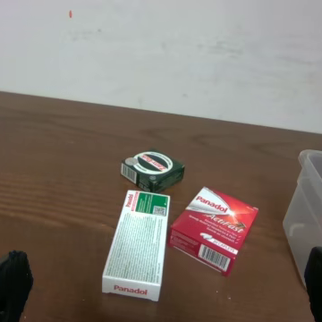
from the fingertips, is the small dark green box at (155,167) under 20 centimeters away
No.

How far in front of the end effector tip, along its axis, is the red Panadol box at (213,229)? A rough figure will do. Use a full sentence.
Depth-wise, along the approach, the red Panadol box at (213,229) lies in front of the fingers by 17 centimeters.

left or right of the jaws: the red Panadol box at (213,229)
Use a full sentence.
For alignment with the red Panadol box at (213,229), the direction of travel is right.

Which side would I find the white Panadol box at (139,243) on relative to my fingers, left or right? Use a full sentence.
Relative to the end effector, the white Panadol box at (139,243) falls on the left.

Along the gripper's axis, how far is the white Panadol box at (139,243) ahead of the jaws? A rough figure will do. Use a full sentence.
The forward offset of the white Panadol box at (139,243) from the gripper's fingertips along the gripper's pointing direction is 14 centimeters.

